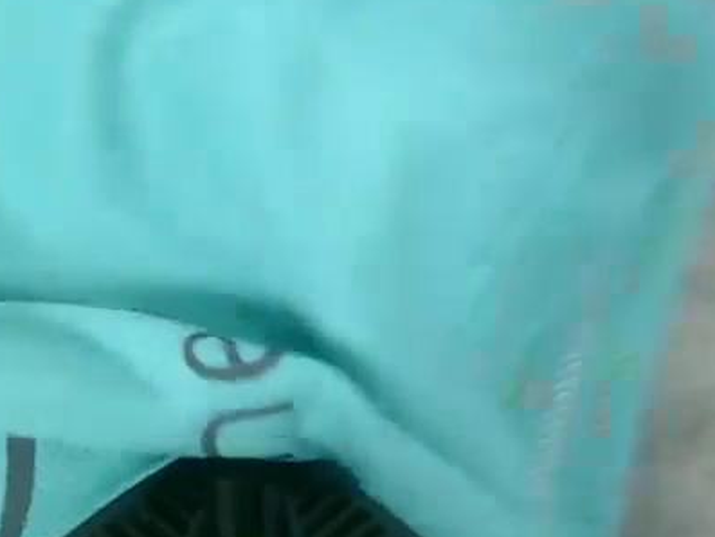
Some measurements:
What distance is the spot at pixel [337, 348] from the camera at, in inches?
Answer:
Depth: 5.0 in.
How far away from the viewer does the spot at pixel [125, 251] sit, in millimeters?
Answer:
That's 123 mm.
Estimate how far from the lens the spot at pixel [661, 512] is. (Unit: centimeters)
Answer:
The depth is 15.2 cm.
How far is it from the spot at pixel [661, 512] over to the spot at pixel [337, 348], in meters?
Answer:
Close to 0.072 m.
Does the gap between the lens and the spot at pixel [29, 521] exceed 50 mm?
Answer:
yes
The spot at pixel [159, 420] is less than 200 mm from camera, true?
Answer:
yes
